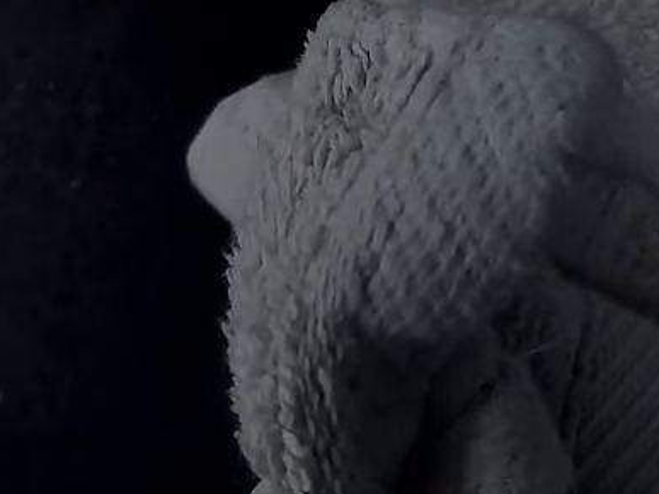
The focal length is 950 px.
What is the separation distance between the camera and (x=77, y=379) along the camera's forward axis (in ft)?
0.856

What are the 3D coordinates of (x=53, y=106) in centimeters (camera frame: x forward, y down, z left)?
(29.8, -4.8, 9.2)

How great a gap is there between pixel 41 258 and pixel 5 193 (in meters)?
0.036

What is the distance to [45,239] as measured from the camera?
28.4 centimetres

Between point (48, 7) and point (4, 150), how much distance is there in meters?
0.055

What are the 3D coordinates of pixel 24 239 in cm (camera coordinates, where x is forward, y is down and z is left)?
(29.1, -0.4, 9.9)

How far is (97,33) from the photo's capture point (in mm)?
293

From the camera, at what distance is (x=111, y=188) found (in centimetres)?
26.9

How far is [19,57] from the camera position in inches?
12.62

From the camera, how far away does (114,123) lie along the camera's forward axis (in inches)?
10.86

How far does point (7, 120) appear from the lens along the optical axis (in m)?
0.314

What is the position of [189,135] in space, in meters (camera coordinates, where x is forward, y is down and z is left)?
(0.255, -0.031, 0.038)

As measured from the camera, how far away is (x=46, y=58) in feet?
1.012

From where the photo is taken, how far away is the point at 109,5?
0.962 ft
